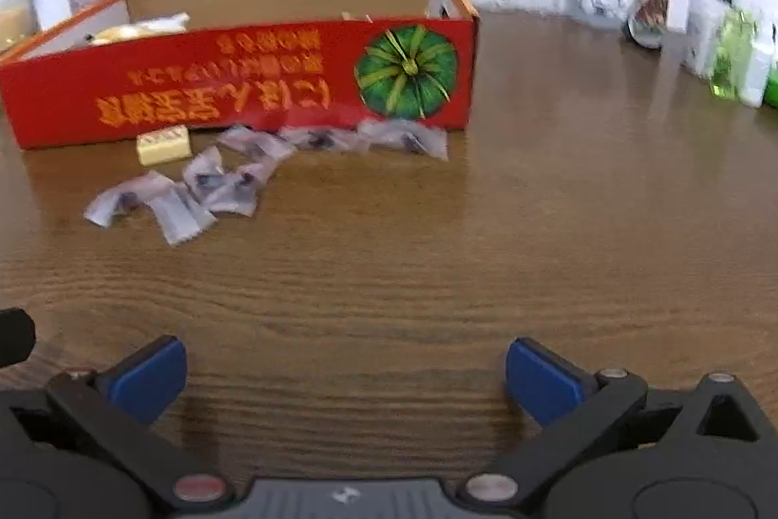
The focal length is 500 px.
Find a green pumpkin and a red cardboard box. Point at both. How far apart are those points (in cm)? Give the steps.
Green pumpkin: at (408, 68), depth ≈ 26.9 cm
Red cardboard box: at (341, 47), depth ≈ 26.3 cm
Difference in the image plane ≈ 3.9 cm
Depth difference = 26.9 − 26.3 = 0.6 cm
Distance = √(difference in the image plane² + depth difference²) = √(3.9² + 0.6²) = 3.9 cm
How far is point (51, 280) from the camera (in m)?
0.198
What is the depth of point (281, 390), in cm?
15.4
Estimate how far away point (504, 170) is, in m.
0.258
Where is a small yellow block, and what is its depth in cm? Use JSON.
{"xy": [170, 144], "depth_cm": 27.6}
